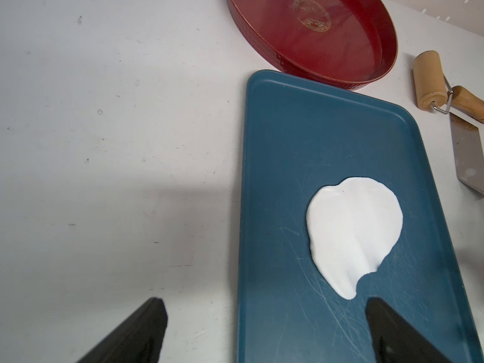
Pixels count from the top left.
Q: If the board seen at <280, 144> were picked up and set down at the dough seen at <353, 228>, which way would it have moved across the image: left or right?
A: Right.
Q: If the gripper moves 10 centimeters forward, will its fingertips undershoot the dough seen at <353, 228>?
A: Yes.
Q: Which direction in the image, down or up, should the dough seen at <353, 228> be moved toward the board seen at <280, 144>?
A: Up.
